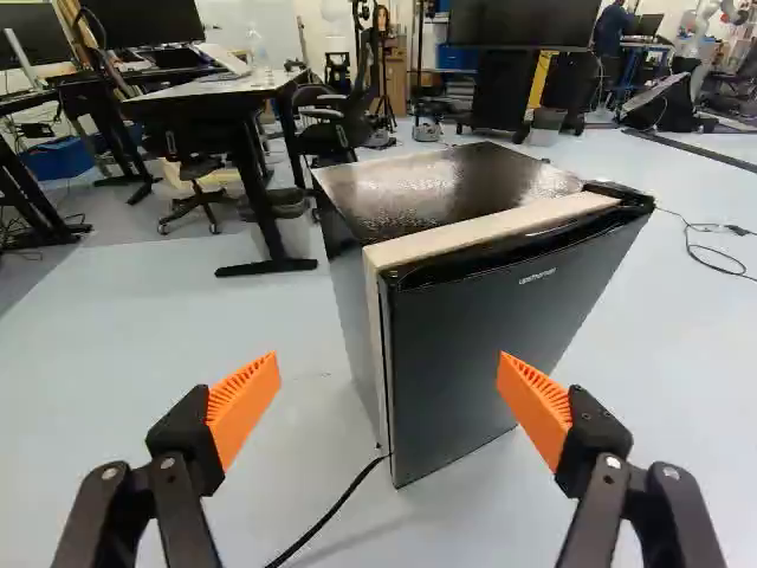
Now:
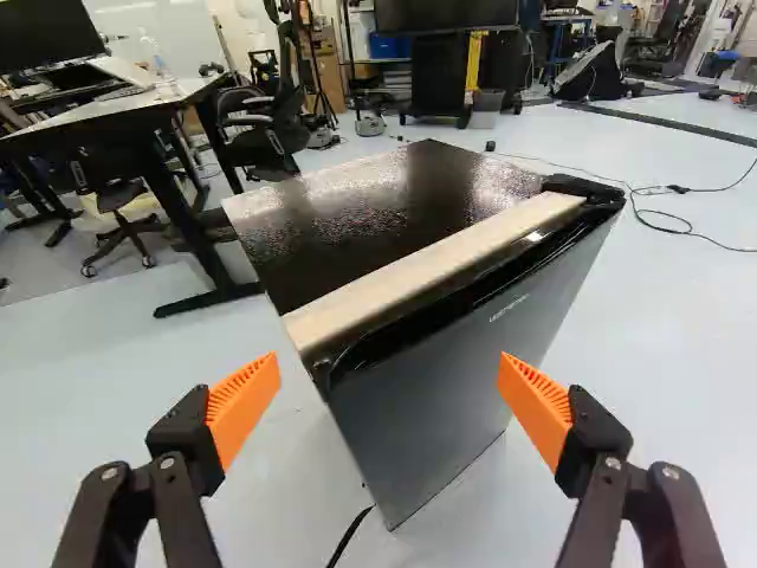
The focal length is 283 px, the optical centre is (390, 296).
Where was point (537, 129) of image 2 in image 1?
[595, 152]
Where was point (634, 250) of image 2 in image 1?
[680, 283]
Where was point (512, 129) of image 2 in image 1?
[569, 149]
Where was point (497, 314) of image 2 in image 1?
[526, 278]
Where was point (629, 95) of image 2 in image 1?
[701, 130]
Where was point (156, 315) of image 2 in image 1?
[217, 274]
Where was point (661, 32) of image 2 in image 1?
[745, 69]
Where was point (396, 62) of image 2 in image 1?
[462, 73]
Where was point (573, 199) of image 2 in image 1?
[609, 199]
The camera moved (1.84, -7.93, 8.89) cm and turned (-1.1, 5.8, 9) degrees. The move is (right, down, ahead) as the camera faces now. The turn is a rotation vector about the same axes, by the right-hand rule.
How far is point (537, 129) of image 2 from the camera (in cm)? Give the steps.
In image 1: (595, 152)
Lens distortion: small
Without the rotation = (595, 152) rotated by (1.1, -5.8, -9) degrees = (533, 127)
Shift in x = 533 - 537 = -4 px, too small to triangulate
Depth by eye ~ 339.6 cm
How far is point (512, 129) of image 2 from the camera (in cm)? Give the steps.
In image 1: (569, 149)
Lens distortion: small
Without the rotation = (569, 149) rotated by (1.1, -5.8, -9) degrees = (509, 127)
Shift in x = 509 - 512 = -3 px, too small to triangulate
Depth by eye ~ 347.0 cm
